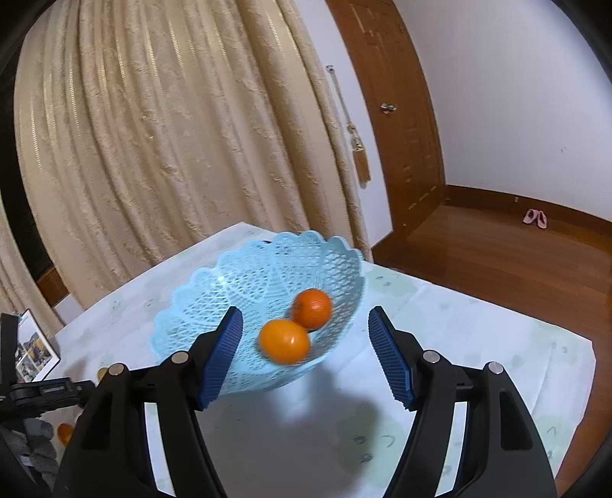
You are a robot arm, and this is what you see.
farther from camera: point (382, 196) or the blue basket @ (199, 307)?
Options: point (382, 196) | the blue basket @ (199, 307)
point (382, 196)
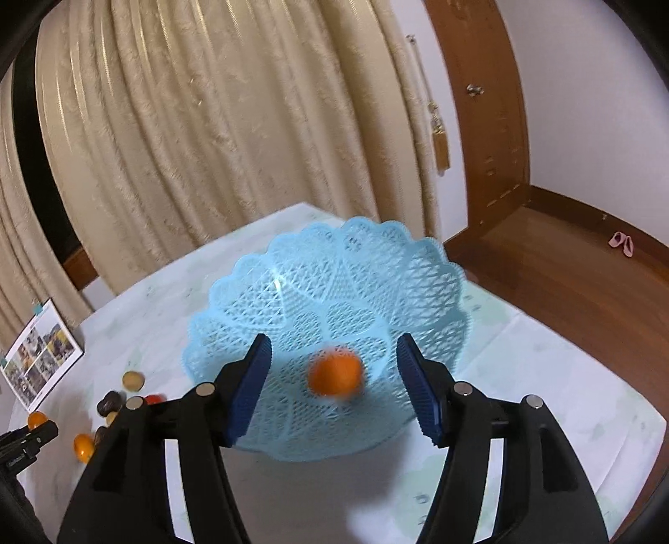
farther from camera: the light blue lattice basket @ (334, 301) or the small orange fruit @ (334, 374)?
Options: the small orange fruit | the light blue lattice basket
the light blue lattice basket
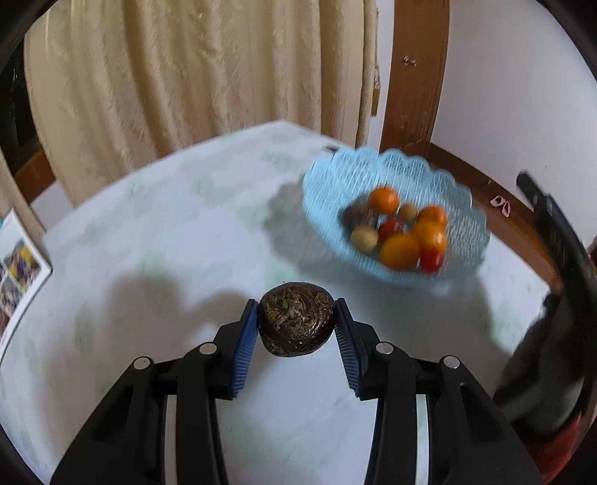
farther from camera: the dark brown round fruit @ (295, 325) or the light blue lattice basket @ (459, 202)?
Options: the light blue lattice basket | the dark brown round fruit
the light blue lattice basket
